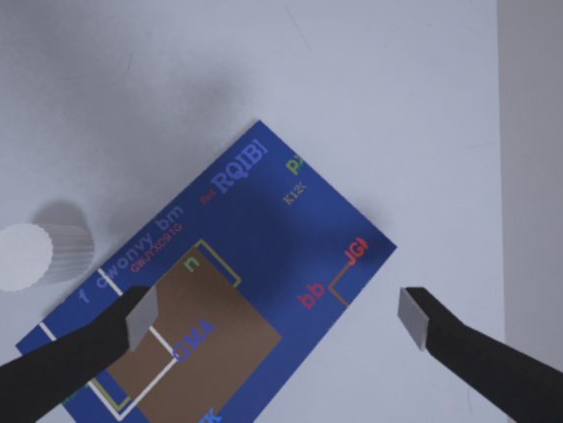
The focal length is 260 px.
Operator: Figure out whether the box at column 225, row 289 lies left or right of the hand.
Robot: Left
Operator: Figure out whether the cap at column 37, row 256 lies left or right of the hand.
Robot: Left
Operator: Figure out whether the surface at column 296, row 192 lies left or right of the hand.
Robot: Right
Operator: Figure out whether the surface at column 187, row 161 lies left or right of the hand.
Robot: Left
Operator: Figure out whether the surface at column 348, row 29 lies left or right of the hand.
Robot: Right
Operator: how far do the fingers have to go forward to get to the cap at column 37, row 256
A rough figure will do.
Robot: Roughly 0.03 m
